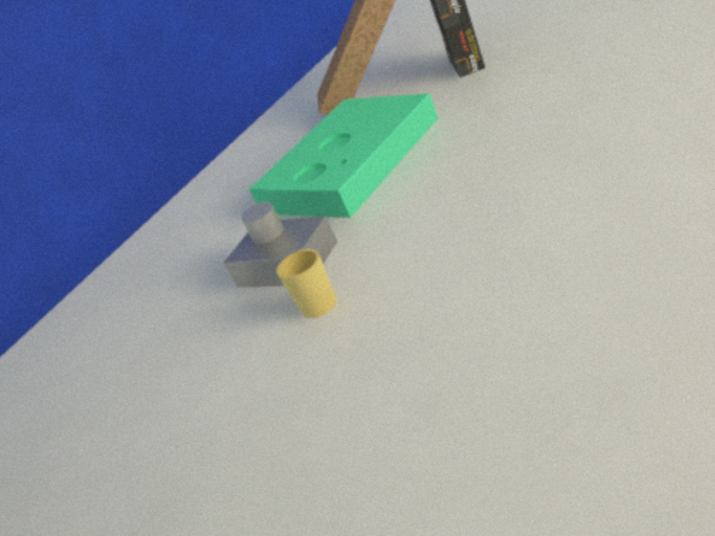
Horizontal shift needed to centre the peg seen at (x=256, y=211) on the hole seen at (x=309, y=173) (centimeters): 9.0
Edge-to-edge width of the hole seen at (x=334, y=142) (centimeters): 3.5
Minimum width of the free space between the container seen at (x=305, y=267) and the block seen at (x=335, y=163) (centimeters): 10.2
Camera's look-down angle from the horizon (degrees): 32
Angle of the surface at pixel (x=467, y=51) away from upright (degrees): 0
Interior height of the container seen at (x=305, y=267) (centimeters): 3.8
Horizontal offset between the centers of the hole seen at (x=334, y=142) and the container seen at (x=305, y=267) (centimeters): 22.0
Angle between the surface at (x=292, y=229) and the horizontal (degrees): 0
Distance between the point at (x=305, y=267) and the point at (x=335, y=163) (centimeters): 15.8
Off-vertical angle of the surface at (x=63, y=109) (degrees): 0
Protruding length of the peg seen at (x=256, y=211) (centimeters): 2.3
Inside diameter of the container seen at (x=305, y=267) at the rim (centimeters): 3.0
